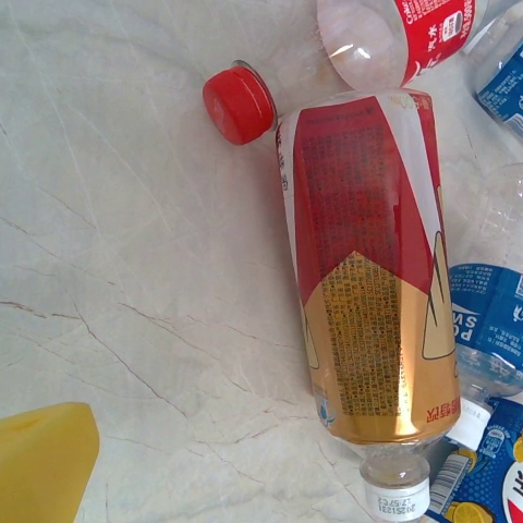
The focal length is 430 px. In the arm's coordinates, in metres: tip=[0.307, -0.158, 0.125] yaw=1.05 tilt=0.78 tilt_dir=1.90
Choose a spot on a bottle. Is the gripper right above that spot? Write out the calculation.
Bottle: at (357, 151)
Spot straight below the gripper: (170, 368)
Error right in the picture ≈ 0.049 m
Error up in the picture ≈ 0.083 m
Picture right, in the arm's axes = (cos(yaw), sin(yaw)) = (cos(1.05), sin(1.05)) = (0.498, 0.867)
Picture up, in the arm's axes = (-sin(yaw), cos(yaw)) = (-0.867, 0.498)
Move = error right · picture right + error up · picture up = 0.049 · (0.498, 0.867) + 0.083 · (-0.867, 0.498) = (-0.048, 0.084) m
Goal = tip + move = (0.307, -0.158) + (-0.048, 0.084) = (0.259, -0.074) m
Distance to move = √((-0.048)² + 0.084²) = 0.097 m
Lined up (within 0.02 m)? 0.097 ≥ 0.02, so no
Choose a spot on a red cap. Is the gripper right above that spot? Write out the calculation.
Red cap: at (239, 104)
Spot straight below the gripper: (170, 368)
Error right in the picture ≈ 0.015 m
Error up in the picture ≈ 0.107 m
Picture right, in the arm's axes = (cos(yaw), sin(yaw)) = (cos(1.05), sin(1.05)) = (0.498, 0.867)
Picture up, in the arm's axes = (-sin(yaw), cos(yaw)) = (-0.867, 0.498)
Move = error right · picture right + error up · picture up = 0.015 · (0.498, 0.867) + 0.107 · (-0.867, 0.498) = (-0.085, 0.066) m
Goal = tip + move = (0.307, -0.158) + (-0.085, 0.066) = (0.222, -0.092) m
Distance to move = √((-0.085)² + 0.066²) = 0.108 m
Lined up (within 0.02 m)? 0.108 ≥ 0.02, so no
